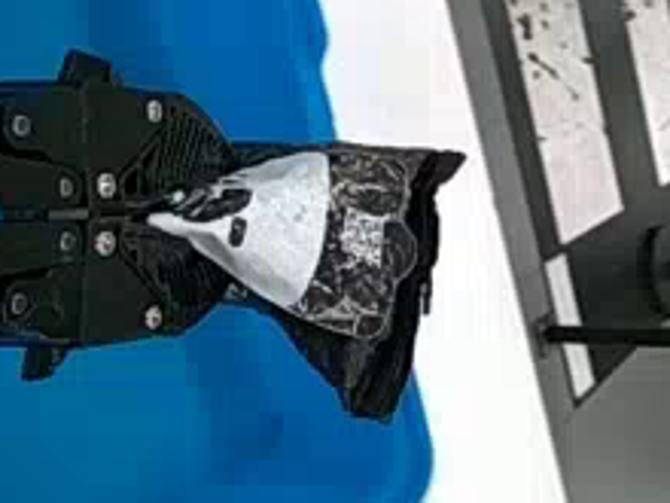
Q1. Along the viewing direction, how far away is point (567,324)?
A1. ~1851 millimetres.

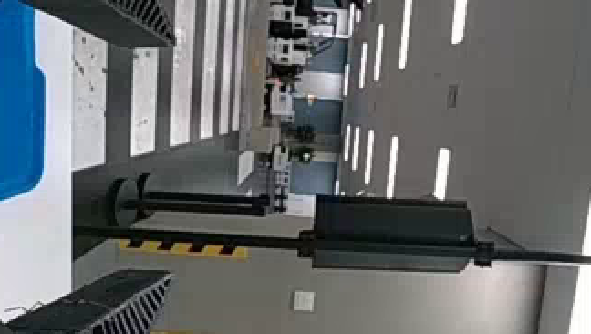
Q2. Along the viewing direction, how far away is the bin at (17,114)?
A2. ~398 millimetres.

